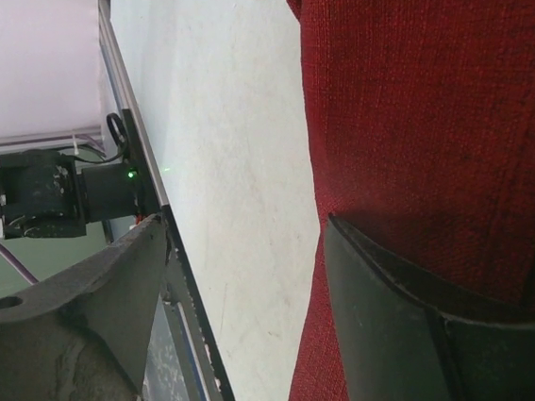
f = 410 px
Q1. Which direction, left or right, aligns the end effector with the cloth near column 468, row 90? Tell me briefly.
A1. Relative to the gripper, the cloth near column 468, row 90 is on the right.

Q2. What's the range from the camera to the cloth near column 468, row 90, in metres? Roughly is fine. Tell me briefly.
A2. The distance from the camera to the cloth near column 468, row 90 is 0.09 metres.

